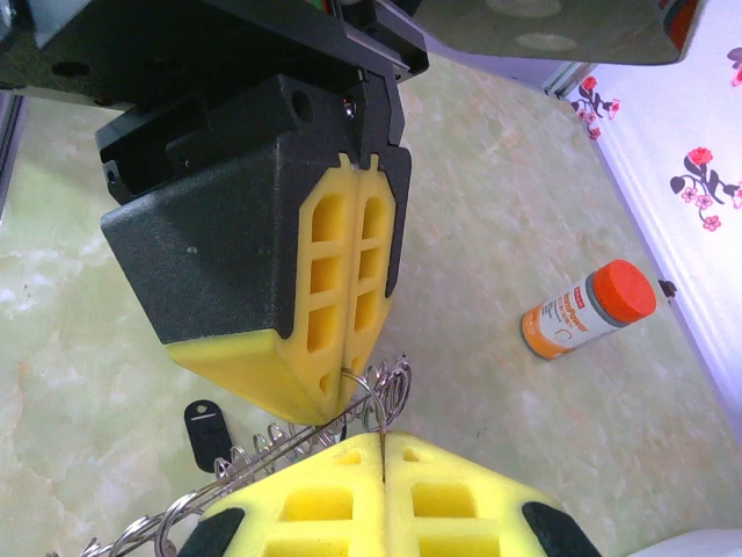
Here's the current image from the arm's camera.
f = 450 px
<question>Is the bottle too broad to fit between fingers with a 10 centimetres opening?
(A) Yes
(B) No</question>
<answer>B</answer>
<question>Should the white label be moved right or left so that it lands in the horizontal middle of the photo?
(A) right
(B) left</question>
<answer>B</answer>
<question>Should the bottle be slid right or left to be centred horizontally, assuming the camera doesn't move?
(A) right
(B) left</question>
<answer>B</answer>
